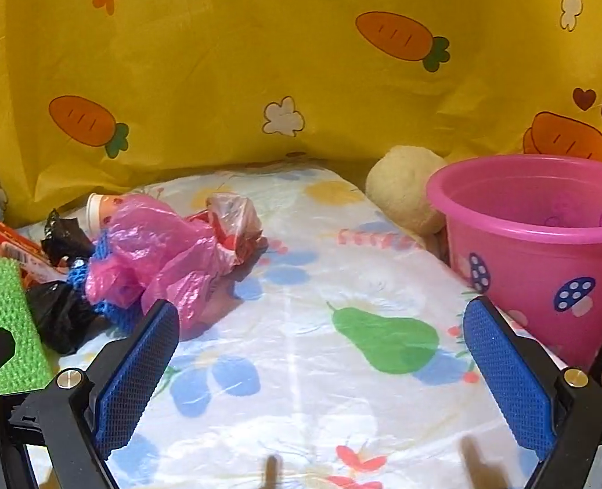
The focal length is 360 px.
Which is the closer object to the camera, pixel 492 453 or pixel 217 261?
pixel 492 453

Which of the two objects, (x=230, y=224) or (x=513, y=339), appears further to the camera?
(x=230, y=224)

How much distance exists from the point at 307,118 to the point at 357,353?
14.92 inches

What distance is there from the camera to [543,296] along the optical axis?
0.220 metres

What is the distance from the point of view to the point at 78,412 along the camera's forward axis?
0.062 metres

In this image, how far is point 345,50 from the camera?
1.734 feet

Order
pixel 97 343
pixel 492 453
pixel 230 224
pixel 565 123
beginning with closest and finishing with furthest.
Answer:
pixel 492 453 < pixel 97 343 < pixel 230 224 < pixel 565 123

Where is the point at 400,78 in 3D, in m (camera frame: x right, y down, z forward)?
(0.172, -0.286, 0.558)

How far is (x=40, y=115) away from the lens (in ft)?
1.532

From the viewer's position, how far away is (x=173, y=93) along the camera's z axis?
47.3 cm

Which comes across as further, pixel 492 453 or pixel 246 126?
pixel 246 126

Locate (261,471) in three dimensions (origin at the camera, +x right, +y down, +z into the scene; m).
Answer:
(-0.023, 0.125, 0.168)

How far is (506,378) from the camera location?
3.11 inches

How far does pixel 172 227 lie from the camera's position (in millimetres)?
265

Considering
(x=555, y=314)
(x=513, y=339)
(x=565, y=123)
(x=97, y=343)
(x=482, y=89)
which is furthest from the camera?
(x=482, y=89)

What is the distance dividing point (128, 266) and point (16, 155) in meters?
0.393

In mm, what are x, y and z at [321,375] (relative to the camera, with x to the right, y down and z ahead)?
(13, 88, 228)

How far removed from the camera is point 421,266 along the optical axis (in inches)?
12.37

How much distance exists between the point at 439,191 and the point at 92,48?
1.884 ft

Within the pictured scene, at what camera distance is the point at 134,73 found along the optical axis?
0.469 meters

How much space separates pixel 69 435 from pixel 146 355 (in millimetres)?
37

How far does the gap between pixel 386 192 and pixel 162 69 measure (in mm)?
378

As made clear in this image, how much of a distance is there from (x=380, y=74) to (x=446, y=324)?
0.467 m
